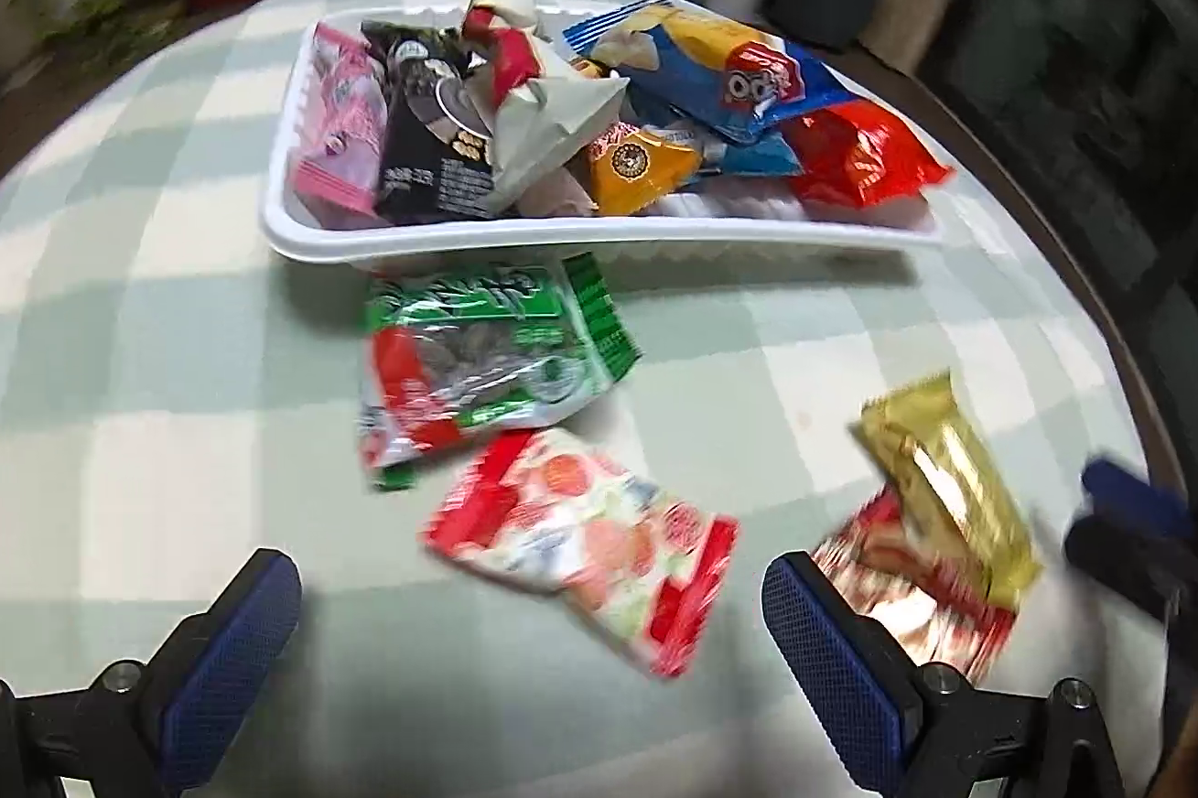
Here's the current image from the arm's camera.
Does dragging the red bag at pixel column 859, row 153 leftward take it away from the middle of the image? no
If you slide a sheet of paper up over the printed photo from its bottom edge, which of the green packet at pixel column 482, row 358 or the red-and-white packet at pixel column 594, row 542 gets hidden first? the red-and-white packet
If a cover slid in from the right edge of the image, would the gold packet at pixel column 951, row 487 be hidden before or after the green packet at pixel column 482, row 358? before
Measuring x from the photo's centre, increasing to the right, is the gold packet at pixel column 951, row 487's horizontal error negative or positive? positive
